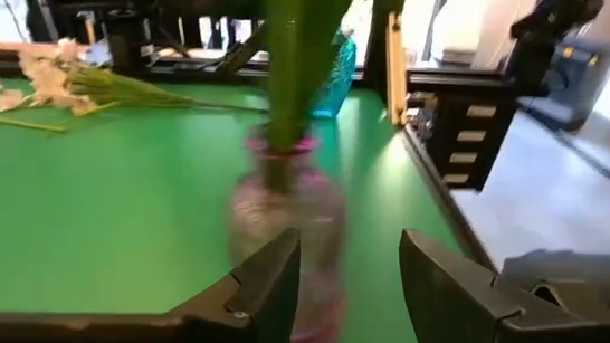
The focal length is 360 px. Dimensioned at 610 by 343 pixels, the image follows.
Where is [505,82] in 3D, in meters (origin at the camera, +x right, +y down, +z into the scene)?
(0.334, -0.149, 0.594)

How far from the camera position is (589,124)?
9.862ft

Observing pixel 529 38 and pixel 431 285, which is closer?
pixel 431 285

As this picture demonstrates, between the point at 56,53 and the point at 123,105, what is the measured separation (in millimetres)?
117

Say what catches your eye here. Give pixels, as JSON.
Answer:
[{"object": "pink see-through vase", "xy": [289, 222]}]

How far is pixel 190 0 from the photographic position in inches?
5.62

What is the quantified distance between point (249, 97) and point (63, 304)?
0.36 meters

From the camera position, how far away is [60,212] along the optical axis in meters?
0.30

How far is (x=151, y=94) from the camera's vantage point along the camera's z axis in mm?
476

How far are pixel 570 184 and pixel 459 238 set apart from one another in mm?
2426

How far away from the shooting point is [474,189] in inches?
26.75

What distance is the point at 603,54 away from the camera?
2608 millimetres

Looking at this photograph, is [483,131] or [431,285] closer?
[431,285]

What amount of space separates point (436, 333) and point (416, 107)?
56.1 centimetres

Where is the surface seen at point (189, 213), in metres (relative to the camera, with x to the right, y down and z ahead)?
(-0.098, 0.036, 0.311)

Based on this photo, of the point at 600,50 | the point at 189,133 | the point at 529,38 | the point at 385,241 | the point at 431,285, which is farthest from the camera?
the point at 600,50

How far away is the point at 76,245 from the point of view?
0.27 meters

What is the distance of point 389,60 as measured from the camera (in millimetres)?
512
